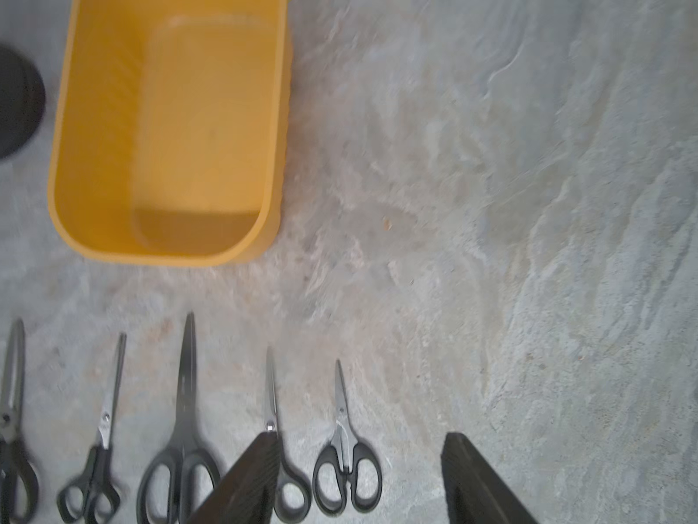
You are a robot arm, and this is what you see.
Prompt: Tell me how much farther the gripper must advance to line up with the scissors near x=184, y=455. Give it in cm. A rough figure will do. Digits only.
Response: 10

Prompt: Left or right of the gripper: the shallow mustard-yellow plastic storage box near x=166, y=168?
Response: left

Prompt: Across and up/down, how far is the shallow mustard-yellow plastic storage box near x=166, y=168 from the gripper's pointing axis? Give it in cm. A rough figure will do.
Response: left: 19, up: 5

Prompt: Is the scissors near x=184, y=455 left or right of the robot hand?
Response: left

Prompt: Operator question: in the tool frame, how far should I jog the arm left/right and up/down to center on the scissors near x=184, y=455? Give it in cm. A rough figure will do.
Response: left: 16, down: 16

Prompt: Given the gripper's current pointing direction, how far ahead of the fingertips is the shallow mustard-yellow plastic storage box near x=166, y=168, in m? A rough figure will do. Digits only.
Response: 0.23

